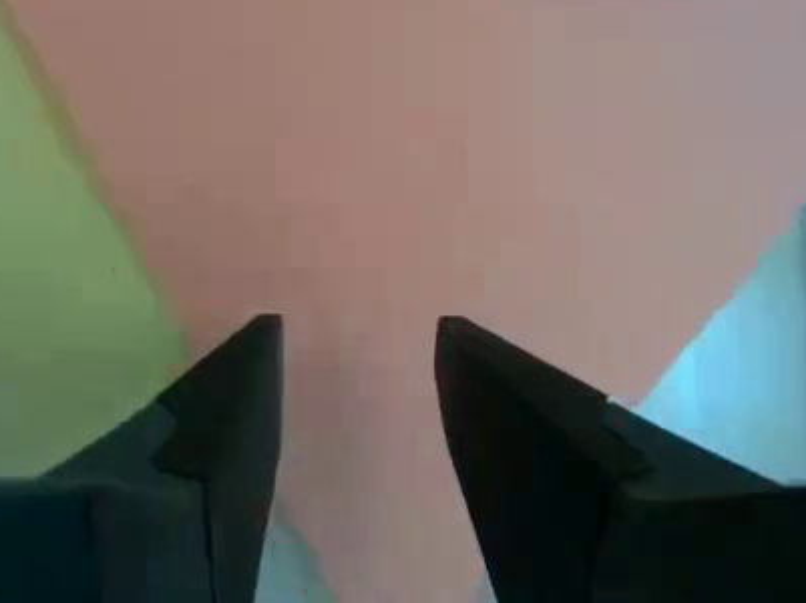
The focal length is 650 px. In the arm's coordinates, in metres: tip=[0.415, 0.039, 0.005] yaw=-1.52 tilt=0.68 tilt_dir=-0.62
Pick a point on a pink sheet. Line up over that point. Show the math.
Pink sheet: pixel (354, 111)
Going straight down, the gripper lands at: (322, 355)
Error right in the picture ≈ 0.006 m
Error up in the picture ≈ 0.050 m
Picture right, in the arm's axes = (cos(yaw), sin(yaw)) = (cos(-1.52), sin(-1.52)) = (0.051, -0.999)
Picture up, in the arm's axes = (-sin(yaw), cos(yaw)) = (0.999, 0.051)
Move = error right × picture right + error up × picture up = 0.006 × (0.051, -0.999) + 0.050 × (0.999, 0.051) = (0.050, -0.003) m
New position = tip + move = (0.415, 0.039) + (0.050, -0.003) = (0.465, 0.036) m
Distance to move = √(0.050² + (-0.003)²) = 0.050 m
Already lined up (within 0.02 m)? 0.050 ≥ 0.02, so no
